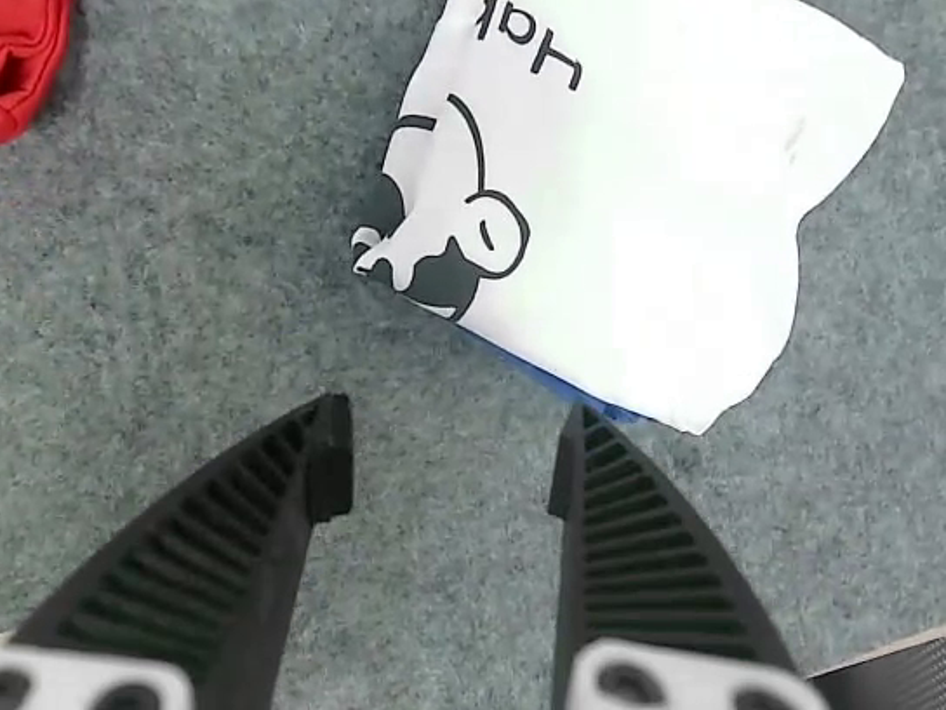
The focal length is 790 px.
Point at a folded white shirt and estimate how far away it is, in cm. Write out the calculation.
Pixel: (652, 187)
Edge pixels: (425, 55), (799, 223)
Apparent span = √((799 − 425)² + (223 − 55)²) = 410 px
Real span ≈ 14.0 cm
Depth = focal length × real span ÷ apparent span = 790 × 14.0 ÷ 410 = 27.0 cm
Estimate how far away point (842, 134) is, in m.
0.268
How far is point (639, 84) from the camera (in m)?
0.260
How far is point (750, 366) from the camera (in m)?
0.262
